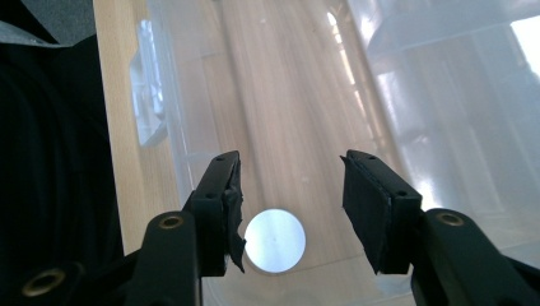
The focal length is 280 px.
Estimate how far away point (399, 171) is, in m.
0.24
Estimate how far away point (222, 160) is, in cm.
9.8
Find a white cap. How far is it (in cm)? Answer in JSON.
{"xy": [277, 241], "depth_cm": 17.8}
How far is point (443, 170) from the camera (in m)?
0.24
